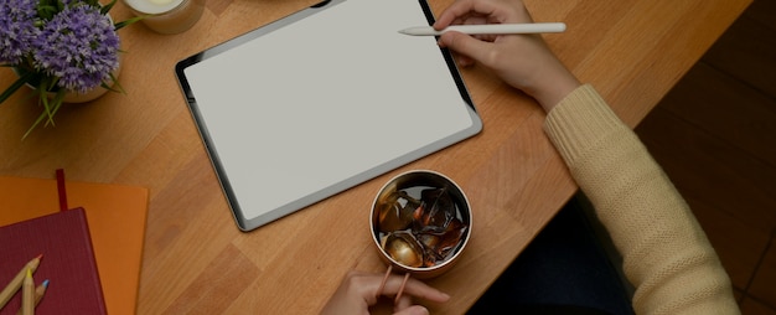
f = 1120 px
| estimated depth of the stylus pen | 43 inches. |
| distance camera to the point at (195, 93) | 44 inches. |
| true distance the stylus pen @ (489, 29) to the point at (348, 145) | 7 inches. |
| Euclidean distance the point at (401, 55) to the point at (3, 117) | 16 inches. |
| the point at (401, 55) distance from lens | 44 inches. |
